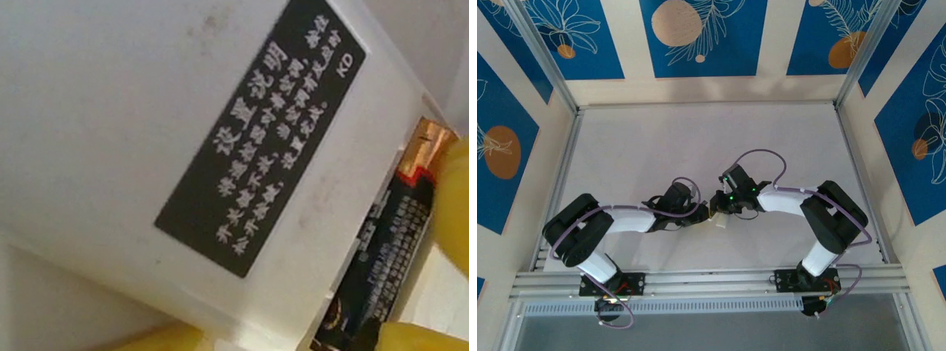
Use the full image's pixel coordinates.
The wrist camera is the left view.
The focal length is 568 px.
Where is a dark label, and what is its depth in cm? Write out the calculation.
Pixel: (264, 124)
Edge pixels: (197, 252), (339, 16)
Size in pixels = √((339 − 197)² + (252 − 16)²) = 275 px
Actual size ≈ 3.7 cm
Depth = focal length × actual size ÷ size in pixels = 568 × 3.7 ÷ 275 = 7.6 cm
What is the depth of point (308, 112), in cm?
7.7
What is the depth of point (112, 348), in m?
0.08
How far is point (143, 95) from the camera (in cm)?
6.1
